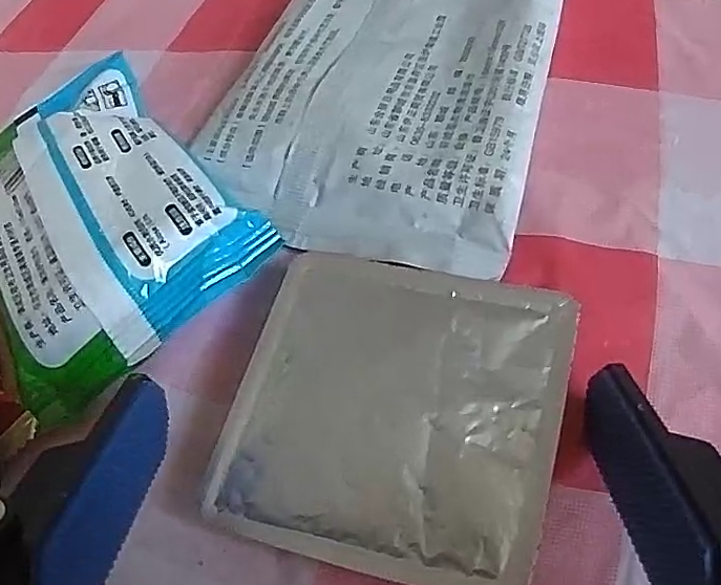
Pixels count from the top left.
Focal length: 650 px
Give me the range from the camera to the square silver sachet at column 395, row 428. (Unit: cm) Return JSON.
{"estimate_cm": 11.9}

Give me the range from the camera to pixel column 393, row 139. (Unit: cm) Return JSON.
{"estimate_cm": 15.5}

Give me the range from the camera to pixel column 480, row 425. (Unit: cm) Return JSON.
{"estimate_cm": 11.7}

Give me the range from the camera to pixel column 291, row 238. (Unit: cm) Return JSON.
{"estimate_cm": 15.5}

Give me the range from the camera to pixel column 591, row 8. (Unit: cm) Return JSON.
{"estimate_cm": 18.6}

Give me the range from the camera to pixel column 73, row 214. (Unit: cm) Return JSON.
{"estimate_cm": 14.7}

